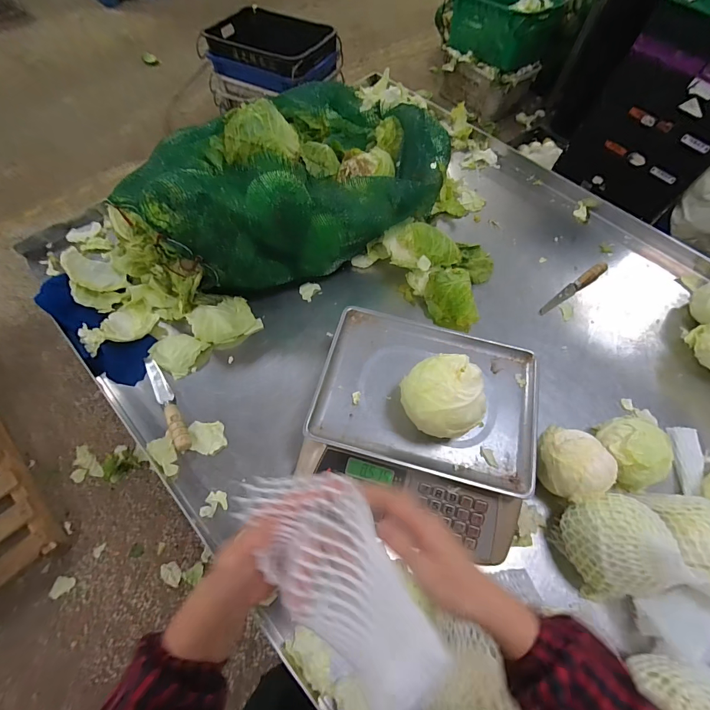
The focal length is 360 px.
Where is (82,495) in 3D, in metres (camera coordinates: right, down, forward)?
(-0.846, 0.436, 1.126)

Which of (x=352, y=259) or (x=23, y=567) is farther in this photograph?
(x=23, y=567)

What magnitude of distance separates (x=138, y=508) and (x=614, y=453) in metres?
1.284

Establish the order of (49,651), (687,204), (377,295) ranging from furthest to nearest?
(687,204), (49,651), (377,295)

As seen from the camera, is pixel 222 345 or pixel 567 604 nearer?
pixel 567 604

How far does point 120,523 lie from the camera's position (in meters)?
1.122

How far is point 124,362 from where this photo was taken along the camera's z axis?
646mm

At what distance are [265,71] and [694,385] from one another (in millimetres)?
1980

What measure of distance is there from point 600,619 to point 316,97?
1.117m

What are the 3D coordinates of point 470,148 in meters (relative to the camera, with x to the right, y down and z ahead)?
(0.321, -0.576, 1.011)

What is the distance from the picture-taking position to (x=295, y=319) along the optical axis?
749mm

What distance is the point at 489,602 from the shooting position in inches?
11.87

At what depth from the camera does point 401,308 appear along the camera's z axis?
2.507 ft

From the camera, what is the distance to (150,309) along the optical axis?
70.8 centimetres

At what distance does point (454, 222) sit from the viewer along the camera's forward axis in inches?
34.76

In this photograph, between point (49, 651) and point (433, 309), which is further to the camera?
point (49, 651)

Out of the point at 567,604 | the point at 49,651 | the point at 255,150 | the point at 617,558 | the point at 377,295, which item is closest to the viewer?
the point at 617,558

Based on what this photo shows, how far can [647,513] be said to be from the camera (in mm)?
488

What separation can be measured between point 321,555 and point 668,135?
1.535 m

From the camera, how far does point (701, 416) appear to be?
0.693m

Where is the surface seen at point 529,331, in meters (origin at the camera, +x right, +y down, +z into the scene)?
(0.360, -0.049, 0.749)

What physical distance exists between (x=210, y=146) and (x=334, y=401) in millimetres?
599

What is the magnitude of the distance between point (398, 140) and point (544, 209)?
40.6cm
